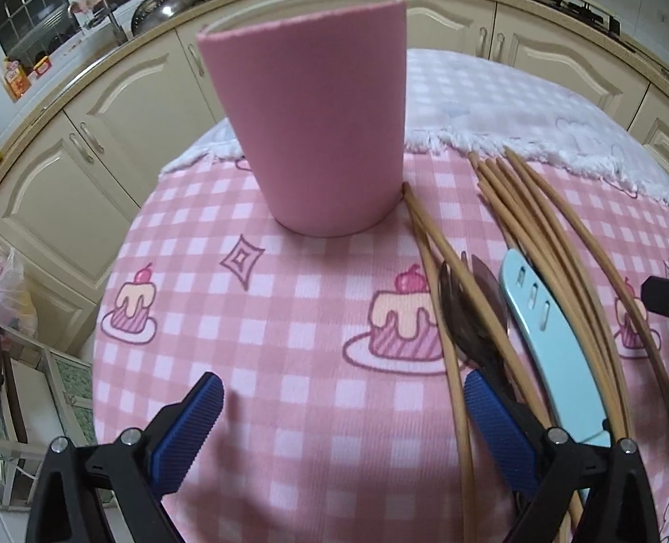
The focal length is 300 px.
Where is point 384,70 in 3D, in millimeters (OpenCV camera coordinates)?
(16, -69, 83)

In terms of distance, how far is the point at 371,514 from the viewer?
88 mm

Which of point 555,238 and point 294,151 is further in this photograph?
point 555,238

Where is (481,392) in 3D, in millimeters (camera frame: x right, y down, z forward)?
(54, 44, 91)

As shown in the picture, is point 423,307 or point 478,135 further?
point 478,135

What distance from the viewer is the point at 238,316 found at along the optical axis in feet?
0.450

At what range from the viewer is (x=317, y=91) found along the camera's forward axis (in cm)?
8.1

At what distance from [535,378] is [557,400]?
0.055ft

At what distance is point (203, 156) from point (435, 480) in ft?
0.838

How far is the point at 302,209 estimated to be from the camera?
0.137m

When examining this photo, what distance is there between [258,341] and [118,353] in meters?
0.095

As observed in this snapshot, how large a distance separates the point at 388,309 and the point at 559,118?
256mm

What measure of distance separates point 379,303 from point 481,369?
5.4 centimetres

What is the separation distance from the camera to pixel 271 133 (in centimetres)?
9.9

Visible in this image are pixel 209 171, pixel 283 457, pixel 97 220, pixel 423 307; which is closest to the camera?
pixel 283 457

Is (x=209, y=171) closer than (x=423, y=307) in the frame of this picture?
No

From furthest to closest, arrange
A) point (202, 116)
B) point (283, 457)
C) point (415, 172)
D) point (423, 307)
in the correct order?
point (202, 116) > point (415, 172) > point (423, 307) > point (283, 457)

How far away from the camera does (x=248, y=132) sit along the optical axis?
10.4cm

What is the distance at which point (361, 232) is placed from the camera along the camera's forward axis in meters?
0.152

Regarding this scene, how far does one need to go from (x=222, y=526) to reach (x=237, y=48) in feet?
0.604

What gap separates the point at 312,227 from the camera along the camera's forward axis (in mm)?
148

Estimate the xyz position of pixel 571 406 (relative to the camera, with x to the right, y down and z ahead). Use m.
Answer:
(0.102, 0.056, 0.085)

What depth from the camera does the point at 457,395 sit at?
0.106 m
